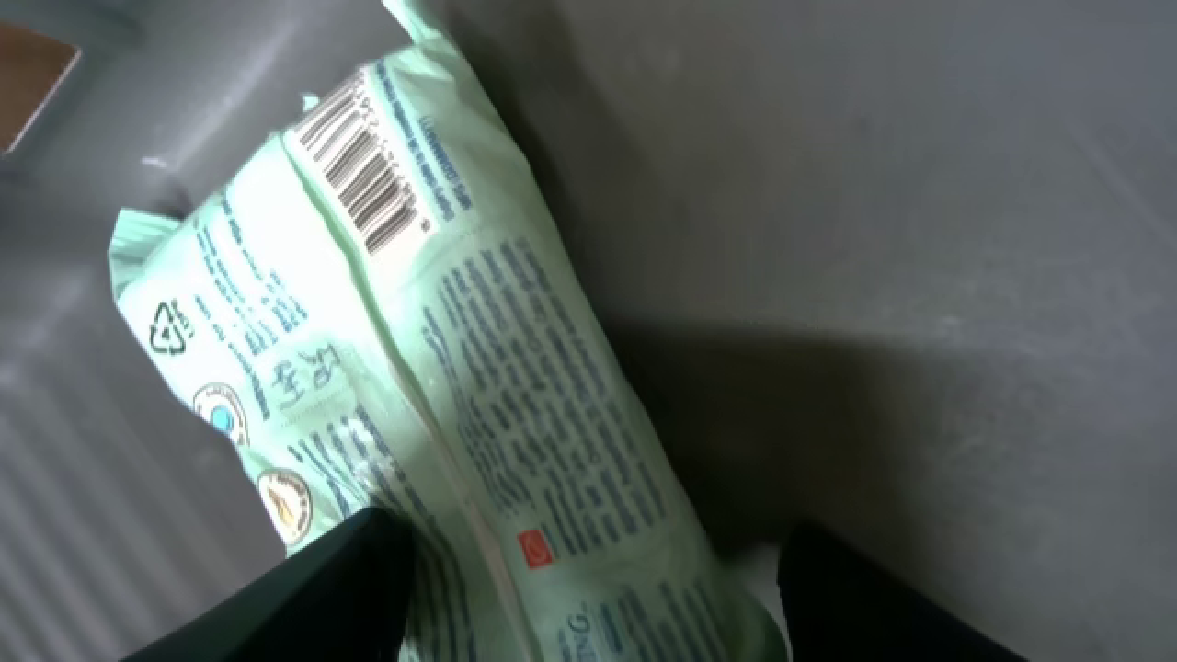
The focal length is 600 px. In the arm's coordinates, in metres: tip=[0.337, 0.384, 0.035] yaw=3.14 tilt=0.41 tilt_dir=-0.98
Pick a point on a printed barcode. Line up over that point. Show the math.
Printed barcode: pixel (337, 131)
Where the gripper would land: (585, 543)
Gap right in the image ~ -0.033 m
Gap up in the image ~ 0.062 m
Image right, in the arm's axes = (cos(yaw), sin(yaw)) = (cos(3.14), sin(3.14)) = (-1.000, 0.002)
Image up, in the arm's axes = (-sin(yaw), cos(yaw)) = (-0.002, -1.000)
Move = gap right * image right + gap up * image up = -0.033 * (-1.000, 0.002) + 0.062 * (-0.002, -1.000) = (0.033, -0.062) m
Target = tip + move = (0.337, 0.384) + (0.033, -0.062) = (0.370, 0.322) m
Distance to move = sqrt(0.033**2 + (-0.062)**2) = 0.070 m
Lined up before the move (within 0.02 m)? 0.070 >= 0.02, so no
